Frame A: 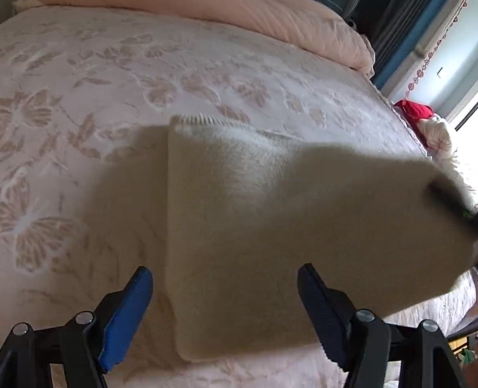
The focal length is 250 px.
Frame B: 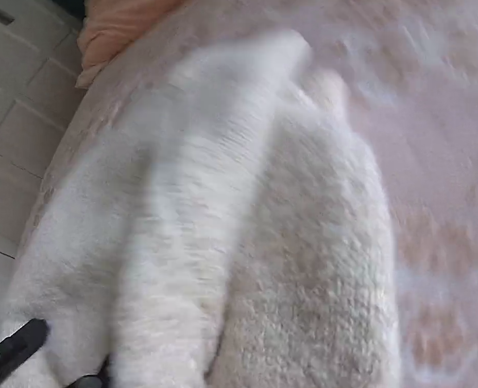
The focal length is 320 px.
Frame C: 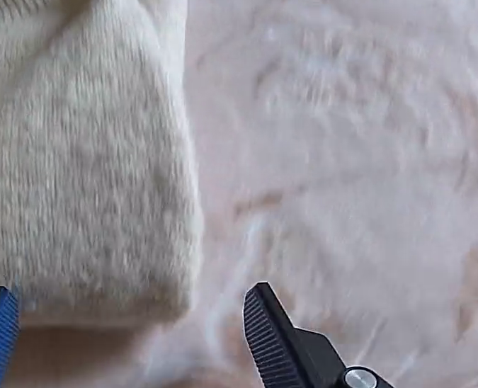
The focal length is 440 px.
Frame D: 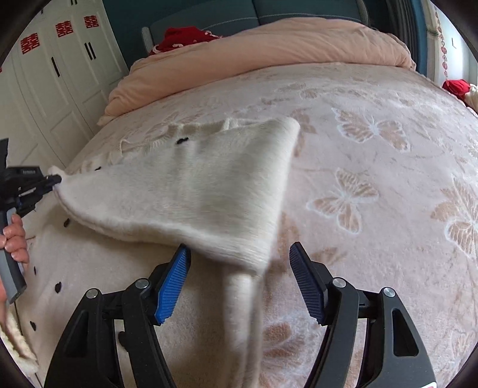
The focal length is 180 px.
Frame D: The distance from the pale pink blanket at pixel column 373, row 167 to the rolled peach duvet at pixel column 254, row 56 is 63 centimetres.
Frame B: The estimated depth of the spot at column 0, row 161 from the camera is 111 centimetres.
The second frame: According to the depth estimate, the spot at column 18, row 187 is 115 centimetres from the camera.
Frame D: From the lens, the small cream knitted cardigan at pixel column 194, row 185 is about 16 centimetres away.
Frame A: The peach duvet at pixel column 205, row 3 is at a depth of 67 centimetres.
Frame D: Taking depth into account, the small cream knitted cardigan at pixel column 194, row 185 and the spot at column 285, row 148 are 9 centimetres apart.
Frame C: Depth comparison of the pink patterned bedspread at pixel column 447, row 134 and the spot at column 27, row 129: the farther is the pink patterned bedspread at pixel column 447, row 134.
